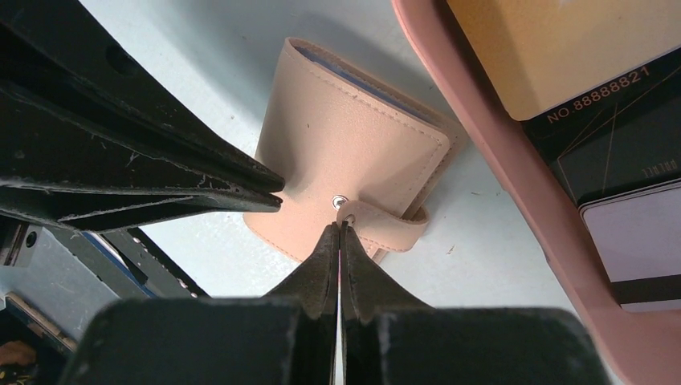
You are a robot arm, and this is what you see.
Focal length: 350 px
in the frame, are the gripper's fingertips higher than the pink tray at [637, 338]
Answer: Yes
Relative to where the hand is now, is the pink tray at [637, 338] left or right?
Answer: Right
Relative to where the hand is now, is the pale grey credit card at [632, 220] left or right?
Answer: Right
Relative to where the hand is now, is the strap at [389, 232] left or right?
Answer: Right
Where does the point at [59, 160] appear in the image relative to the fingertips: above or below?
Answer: Above
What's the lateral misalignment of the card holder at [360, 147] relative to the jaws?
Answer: Right by 8 millimetres
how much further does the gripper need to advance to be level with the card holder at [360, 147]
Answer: 17 millimetres
